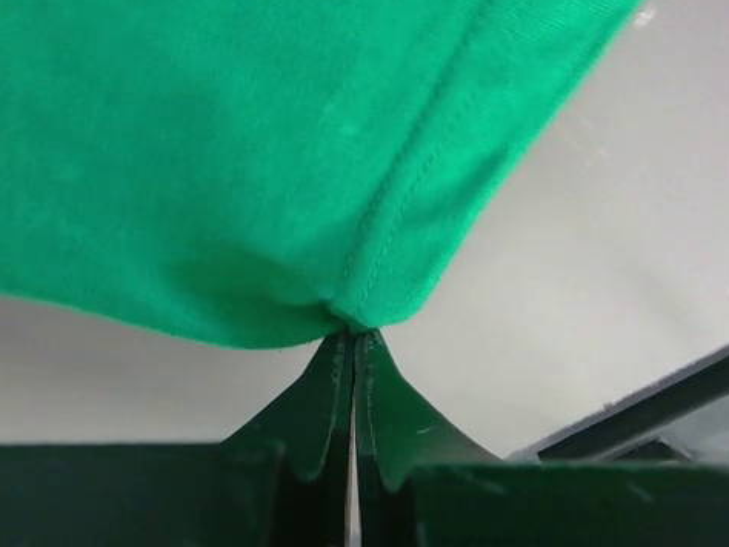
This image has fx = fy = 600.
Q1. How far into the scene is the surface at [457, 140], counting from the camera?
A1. Approximately 11.8cm

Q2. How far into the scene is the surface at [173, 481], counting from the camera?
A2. Approximately 3.3cm

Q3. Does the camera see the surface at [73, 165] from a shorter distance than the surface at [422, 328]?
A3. Yes

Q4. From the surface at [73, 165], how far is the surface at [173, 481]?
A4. Approximately 9.1cm

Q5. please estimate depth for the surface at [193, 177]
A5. Approximately 11.4cm

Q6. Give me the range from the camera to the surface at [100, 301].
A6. Approximately 13.0cm

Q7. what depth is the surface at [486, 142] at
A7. Approximately 12.0cm

